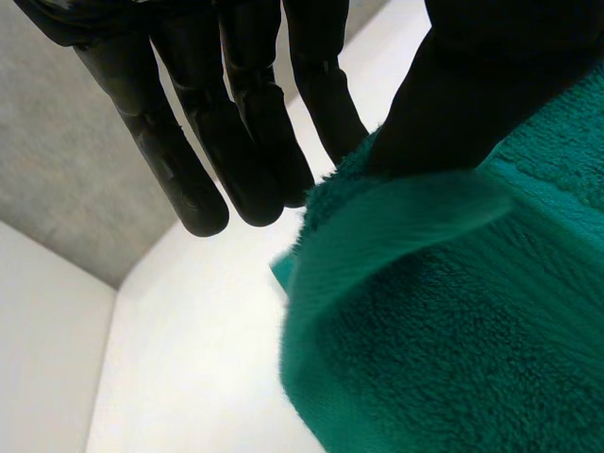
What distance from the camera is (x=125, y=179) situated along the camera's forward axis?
0.612 meters

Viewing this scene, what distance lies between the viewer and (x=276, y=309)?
11.93 inches

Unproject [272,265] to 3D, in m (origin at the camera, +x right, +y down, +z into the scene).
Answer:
(-0.029, 0.034, 0.349)

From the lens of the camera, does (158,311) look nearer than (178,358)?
No

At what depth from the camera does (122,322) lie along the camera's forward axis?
52.9 cm

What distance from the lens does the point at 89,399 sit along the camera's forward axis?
42.1cm

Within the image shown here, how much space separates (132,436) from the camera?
0.327 meters

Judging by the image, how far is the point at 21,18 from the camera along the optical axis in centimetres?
49.8

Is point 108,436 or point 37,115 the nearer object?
point 108,436

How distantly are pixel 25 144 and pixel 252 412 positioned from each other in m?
0.546

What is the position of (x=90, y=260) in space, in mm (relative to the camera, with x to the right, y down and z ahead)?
(-369, 54, 638)

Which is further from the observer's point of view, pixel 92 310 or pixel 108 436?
pixel 92 310

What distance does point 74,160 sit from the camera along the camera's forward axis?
0.578 meters

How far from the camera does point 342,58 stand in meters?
0.624

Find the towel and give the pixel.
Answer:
(453, 330)

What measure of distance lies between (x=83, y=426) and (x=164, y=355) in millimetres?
118

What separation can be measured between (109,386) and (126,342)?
6.0cm

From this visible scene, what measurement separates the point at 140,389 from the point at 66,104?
434mm
